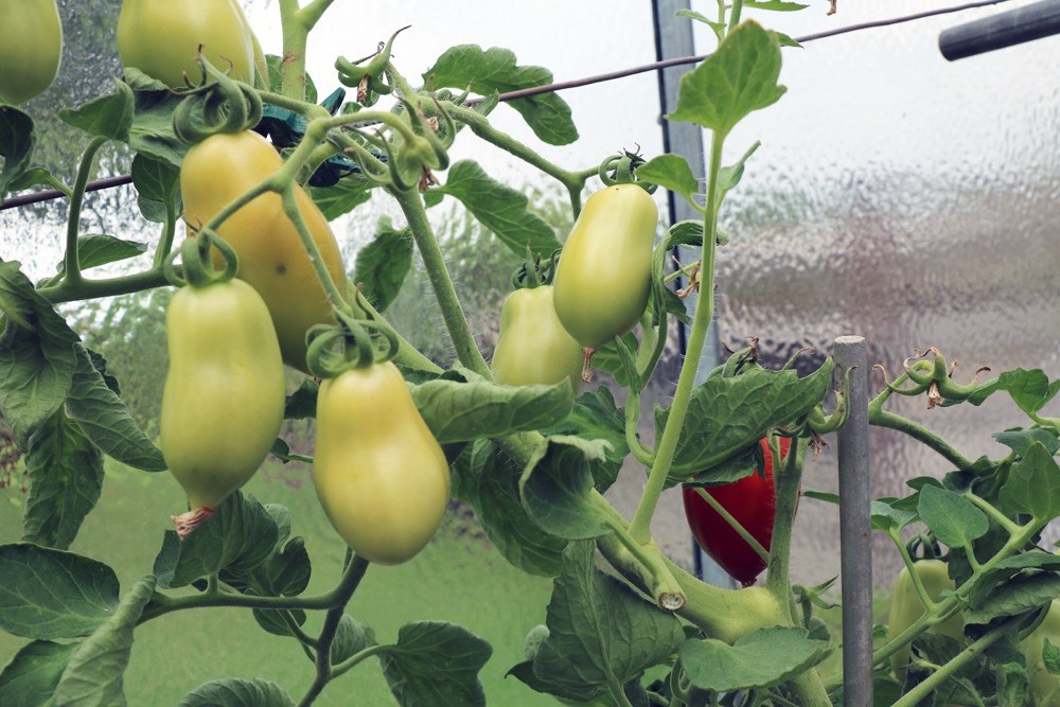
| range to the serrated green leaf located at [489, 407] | 556 millimeters |
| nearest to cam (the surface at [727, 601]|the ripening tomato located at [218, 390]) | the ripening tomato located at [218, 390] |
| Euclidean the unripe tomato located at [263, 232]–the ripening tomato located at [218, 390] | 72 millimeters |
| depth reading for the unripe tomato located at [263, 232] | 554 millimeters |
